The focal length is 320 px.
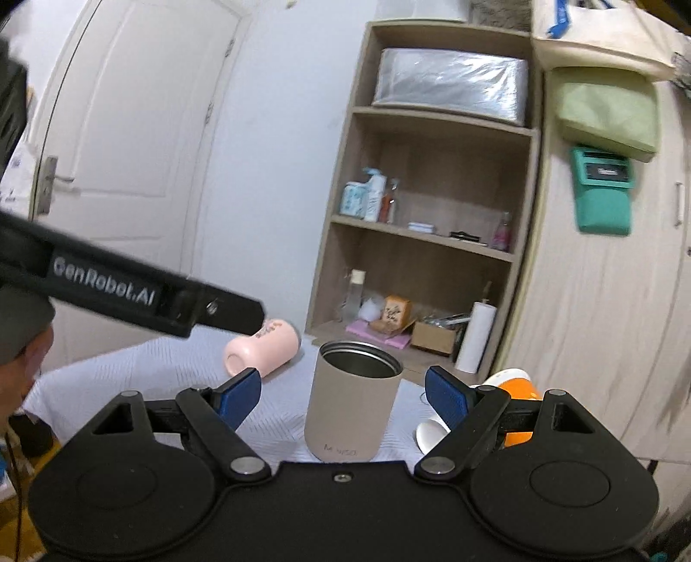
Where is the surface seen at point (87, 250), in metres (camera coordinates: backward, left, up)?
(-0.063, 0.067, 0.013)

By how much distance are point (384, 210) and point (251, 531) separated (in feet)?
2.77

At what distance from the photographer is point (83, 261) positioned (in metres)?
0.06

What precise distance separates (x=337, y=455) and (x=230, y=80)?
1.67 metres

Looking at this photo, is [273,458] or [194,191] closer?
[273,458]

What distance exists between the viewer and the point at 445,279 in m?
0.97

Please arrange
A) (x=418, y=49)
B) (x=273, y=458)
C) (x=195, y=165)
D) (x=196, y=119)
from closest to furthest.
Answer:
(x=273, y=458) < (x=418, y=49) < (x=196, y=119) < (x=195, y=165)

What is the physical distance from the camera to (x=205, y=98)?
1.17m

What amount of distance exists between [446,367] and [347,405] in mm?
595

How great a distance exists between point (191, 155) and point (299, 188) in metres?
0.56

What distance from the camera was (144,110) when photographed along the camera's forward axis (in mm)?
925

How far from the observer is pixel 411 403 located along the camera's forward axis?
41.2 cm

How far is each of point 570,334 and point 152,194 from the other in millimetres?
1493

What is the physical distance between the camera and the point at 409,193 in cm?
97.9

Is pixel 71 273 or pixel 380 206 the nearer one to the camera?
pixel 71 273

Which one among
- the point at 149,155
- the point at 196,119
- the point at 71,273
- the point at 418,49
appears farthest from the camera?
the point at 196,119

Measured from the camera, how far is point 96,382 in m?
0.28

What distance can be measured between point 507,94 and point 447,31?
0.27 metres

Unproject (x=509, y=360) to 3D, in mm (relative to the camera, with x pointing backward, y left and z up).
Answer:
(-606, -350, -129)

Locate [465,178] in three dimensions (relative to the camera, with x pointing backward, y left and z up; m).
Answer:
(-0.899, -0.378, 0.375)

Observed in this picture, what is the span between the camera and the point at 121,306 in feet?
0.24

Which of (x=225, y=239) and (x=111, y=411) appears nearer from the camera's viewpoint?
(x=111, y=411)

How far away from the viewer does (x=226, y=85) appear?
123.6 centimetres
